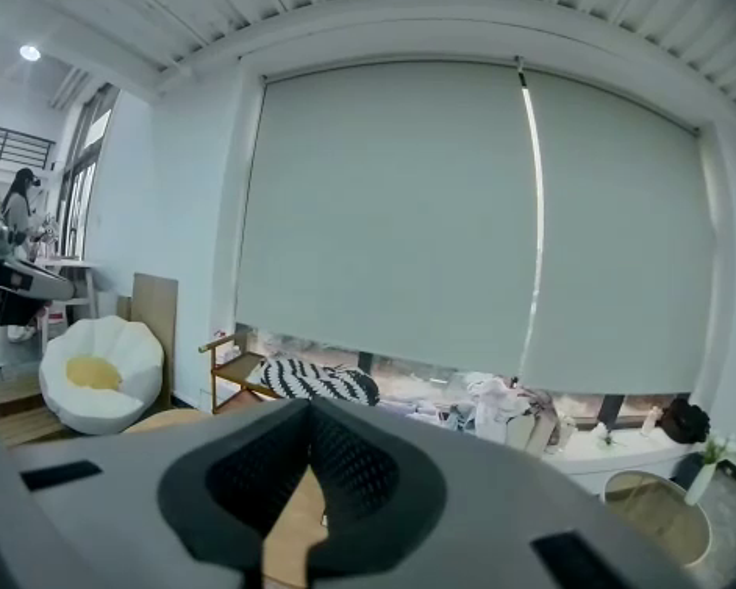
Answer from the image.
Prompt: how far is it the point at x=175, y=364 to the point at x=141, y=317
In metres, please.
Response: Somewhere around 0.53 m.

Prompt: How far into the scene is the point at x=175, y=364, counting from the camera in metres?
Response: About 1.30 m.

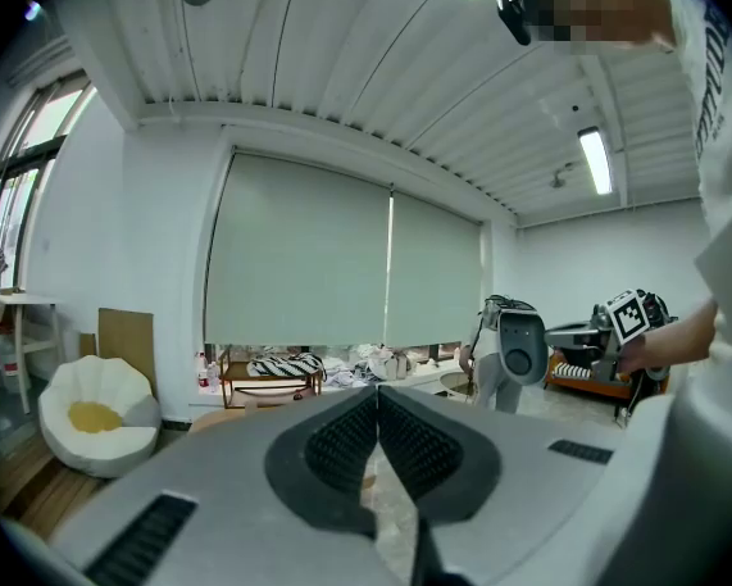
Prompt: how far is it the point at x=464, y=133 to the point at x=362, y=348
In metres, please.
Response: Somewhere around 2.54 m.

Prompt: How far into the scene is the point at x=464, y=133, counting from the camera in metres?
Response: About 1.47 m.

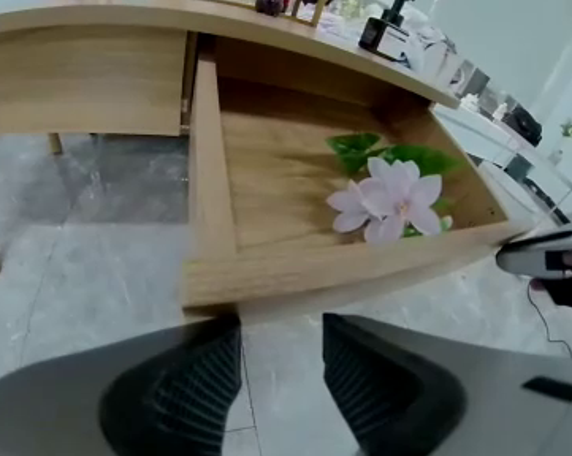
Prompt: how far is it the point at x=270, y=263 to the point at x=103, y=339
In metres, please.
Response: Somewhere around 0.44 m.

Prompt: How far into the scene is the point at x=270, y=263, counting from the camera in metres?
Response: About 0.09 m.

